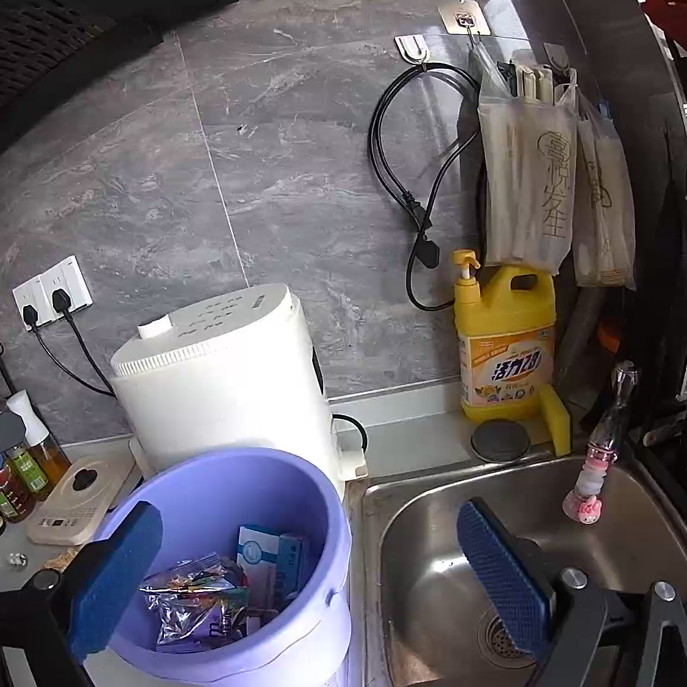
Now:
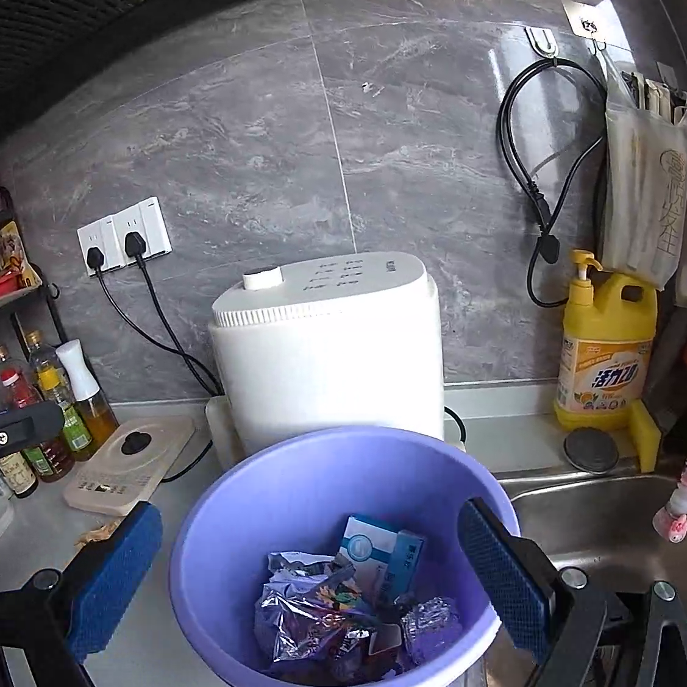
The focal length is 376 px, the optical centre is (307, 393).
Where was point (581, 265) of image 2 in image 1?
[462, 265]
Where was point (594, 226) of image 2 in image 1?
[479, 223]
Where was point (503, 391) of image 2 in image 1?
[408, 395]
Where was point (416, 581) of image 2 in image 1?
[301, 576]
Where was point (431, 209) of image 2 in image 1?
[311, 235]
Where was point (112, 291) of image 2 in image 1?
[48, 343]
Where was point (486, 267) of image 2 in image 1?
[372, 281]
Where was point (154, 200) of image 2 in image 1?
[72, 259]
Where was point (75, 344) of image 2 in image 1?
[22, 394]
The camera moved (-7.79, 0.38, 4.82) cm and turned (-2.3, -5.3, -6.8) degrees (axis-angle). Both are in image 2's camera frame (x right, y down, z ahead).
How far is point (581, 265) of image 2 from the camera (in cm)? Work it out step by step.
Same point in image 1: (462, 265)
Lens distortion: too large to triangulate
Depth by eye ≈ 33.3 cm
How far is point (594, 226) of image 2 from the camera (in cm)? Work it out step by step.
Same point in image 1: (479, 223)
Lens distortion: too large to triangulate
Depth by eye ≈ 33.5 cm
